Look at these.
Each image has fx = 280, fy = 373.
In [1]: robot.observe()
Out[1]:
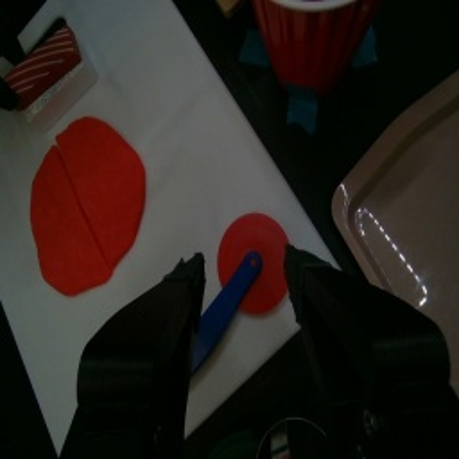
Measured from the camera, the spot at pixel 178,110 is 9.1 inches away.
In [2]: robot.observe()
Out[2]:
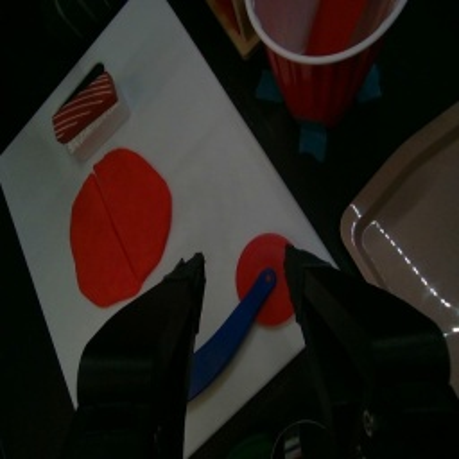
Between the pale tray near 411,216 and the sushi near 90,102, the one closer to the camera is the pale tray.
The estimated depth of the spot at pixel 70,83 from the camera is 13.1 inches.
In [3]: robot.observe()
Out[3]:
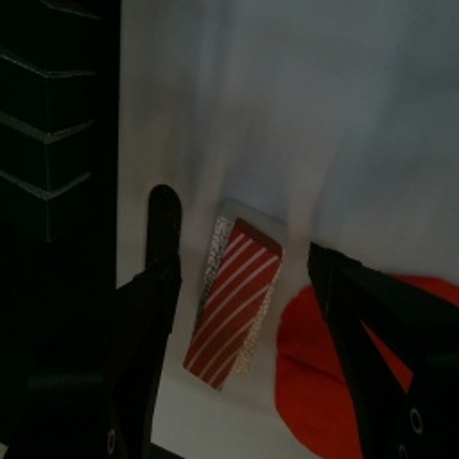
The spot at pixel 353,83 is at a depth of 4.6 inches.
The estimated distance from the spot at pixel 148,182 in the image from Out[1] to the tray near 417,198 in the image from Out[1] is 7.7 inches.
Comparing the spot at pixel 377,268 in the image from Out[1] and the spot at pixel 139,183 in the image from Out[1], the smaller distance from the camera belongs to the spot at pixel 377,268 in the image from Out[1].
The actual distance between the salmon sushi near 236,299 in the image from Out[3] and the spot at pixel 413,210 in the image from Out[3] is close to 3.5 inches.
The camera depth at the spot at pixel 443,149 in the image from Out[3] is 4.5 inches.
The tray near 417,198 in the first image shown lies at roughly 7.2 inches from the camera.
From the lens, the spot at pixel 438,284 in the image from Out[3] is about 5.2 inches away.
